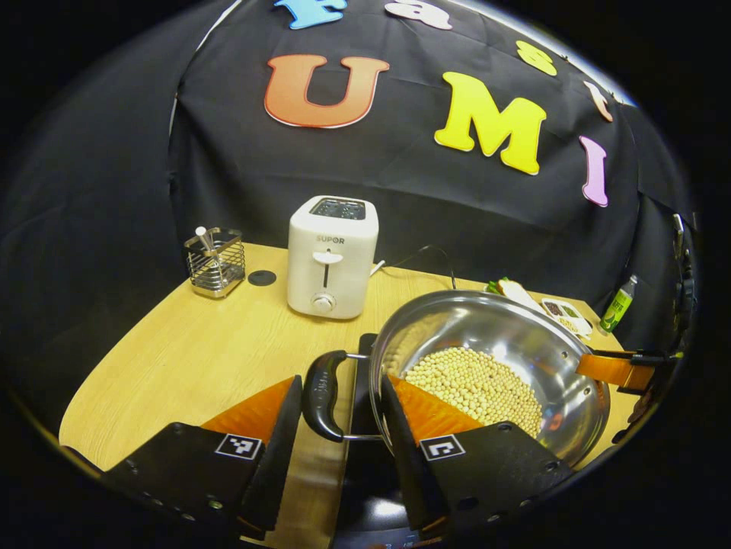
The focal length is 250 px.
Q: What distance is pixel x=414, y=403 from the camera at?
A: 4.0 inches
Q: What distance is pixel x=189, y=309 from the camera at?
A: 11.3 inches
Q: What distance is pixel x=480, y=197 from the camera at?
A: 22.4 inches
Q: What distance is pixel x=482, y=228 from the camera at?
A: 23.8 inches
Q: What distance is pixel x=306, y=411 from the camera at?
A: 4.0 inches
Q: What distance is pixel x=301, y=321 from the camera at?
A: 12.8 inches
